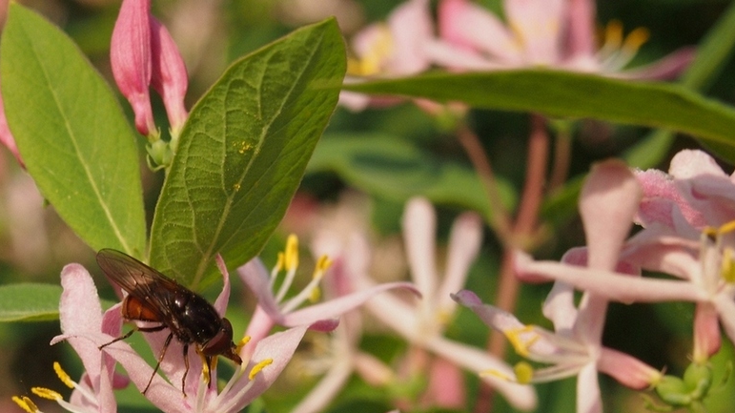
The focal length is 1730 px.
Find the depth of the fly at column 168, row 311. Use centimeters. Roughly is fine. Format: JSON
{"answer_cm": 10}
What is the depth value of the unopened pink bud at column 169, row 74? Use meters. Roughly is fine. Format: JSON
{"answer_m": 0.11}
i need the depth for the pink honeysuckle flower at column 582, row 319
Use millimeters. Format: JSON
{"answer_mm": 94}
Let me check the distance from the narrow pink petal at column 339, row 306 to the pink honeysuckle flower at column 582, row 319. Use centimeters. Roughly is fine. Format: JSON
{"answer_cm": 2}
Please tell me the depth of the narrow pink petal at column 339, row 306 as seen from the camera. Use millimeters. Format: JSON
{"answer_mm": 110}
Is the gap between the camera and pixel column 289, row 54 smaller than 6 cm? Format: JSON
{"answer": false}
